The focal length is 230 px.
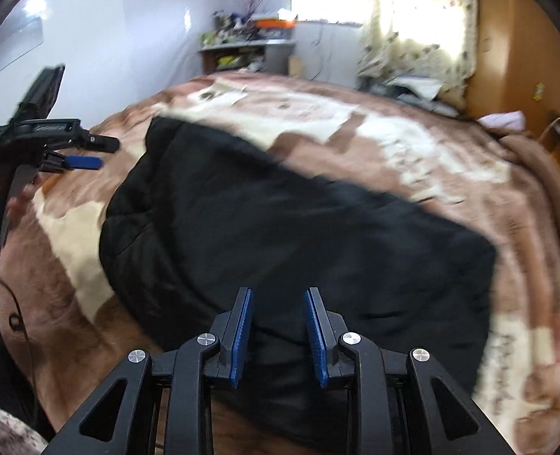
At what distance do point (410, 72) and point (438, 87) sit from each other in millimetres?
321

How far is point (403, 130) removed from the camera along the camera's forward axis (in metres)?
0.68

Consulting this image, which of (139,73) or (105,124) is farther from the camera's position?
(139,73)

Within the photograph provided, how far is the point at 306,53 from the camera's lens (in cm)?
161.5

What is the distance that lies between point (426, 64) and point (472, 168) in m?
1.34

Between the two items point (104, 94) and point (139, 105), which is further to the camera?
point (104, 94)

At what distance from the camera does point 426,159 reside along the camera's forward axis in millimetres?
539

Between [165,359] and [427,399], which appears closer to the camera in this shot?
[427,399]

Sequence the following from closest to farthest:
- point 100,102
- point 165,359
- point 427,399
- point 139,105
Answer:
1. point 427,399
2. point 165,359
3. point 139,105
4. point 100,102

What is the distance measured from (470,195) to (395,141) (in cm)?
27.9

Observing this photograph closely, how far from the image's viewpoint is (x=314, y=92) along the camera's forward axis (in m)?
0.94

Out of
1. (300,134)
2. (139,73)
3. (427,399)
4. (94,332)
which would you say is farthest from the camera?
(139,73)

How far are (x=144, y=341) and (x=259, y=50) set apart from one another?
207.4cm

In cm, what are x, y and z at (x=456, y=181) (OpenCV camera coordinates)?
(47.1, -12.9, 48.3)

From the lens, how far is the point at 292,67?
1644 mm

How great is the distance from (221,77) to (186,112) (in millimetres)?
464

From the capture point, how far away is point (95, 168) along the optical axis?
241mm

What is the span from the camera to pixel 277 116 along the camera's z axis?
714 mm

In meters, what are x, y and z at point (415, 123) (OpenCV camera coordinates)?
(0.526, -0.412, 0.732)

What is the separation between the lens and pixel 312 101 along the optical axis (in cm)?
84.3

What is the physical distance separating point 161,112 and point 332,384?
987 mm

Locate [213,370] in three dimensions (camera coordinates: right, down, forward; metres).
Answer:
(-0.021, 0.045, 0.061)

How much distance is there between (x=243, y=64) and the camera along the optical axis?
1612mm
